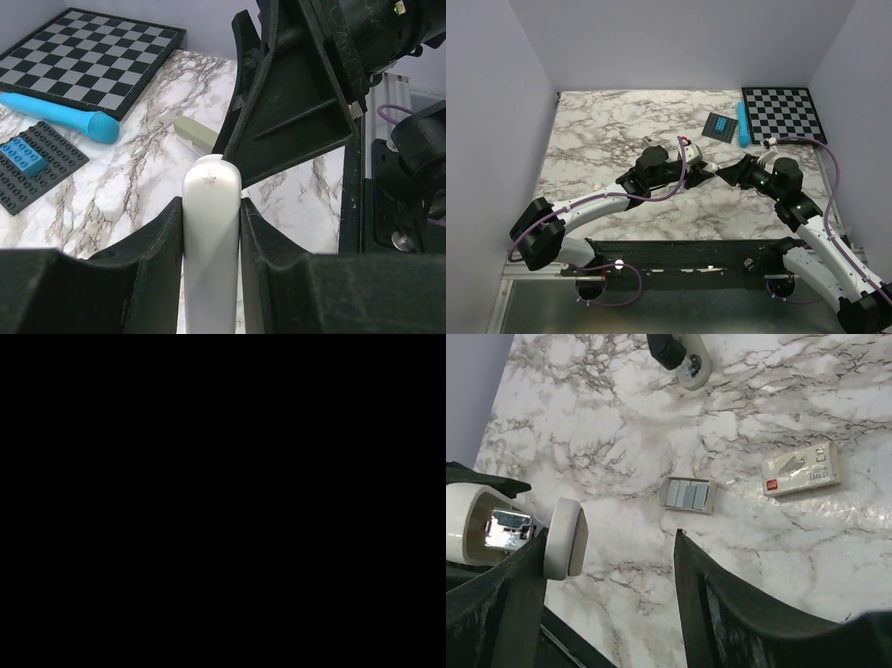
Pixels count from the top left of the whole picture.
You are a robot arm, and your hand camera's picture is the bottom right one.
Checking: how far is the staple box located at (800, 469) from the tabletop located at (838, 358) in centimeters? -> 9.6 cm.
Between the white block located at (460, 524) and the staple box located at (800, 469), what's closest to the camera? -> The white block.
How far should the jaws open to grab the staple box located at (800, 469) in centimeters? -> 3.0 cm.
